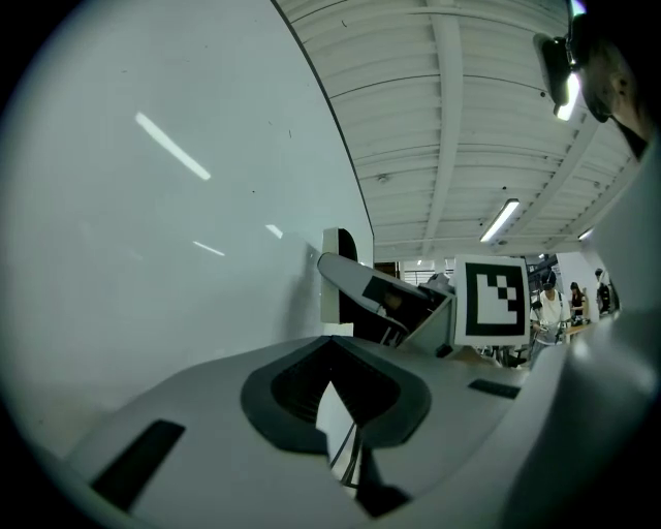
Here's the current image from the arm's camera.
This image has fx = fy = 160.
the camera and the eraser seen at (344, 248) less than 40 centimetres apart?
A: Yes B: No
A
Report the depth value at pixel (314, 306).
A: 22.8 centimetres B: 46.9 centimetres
A
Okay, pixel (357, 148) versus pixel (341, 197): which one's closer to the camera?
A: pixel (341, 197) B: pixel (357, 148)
A
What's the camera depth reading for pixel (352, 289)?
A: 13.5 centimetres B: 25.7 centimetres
A
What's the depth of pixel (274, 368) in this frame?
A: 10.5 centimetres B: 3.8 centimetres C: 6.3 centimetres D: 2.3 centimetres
C
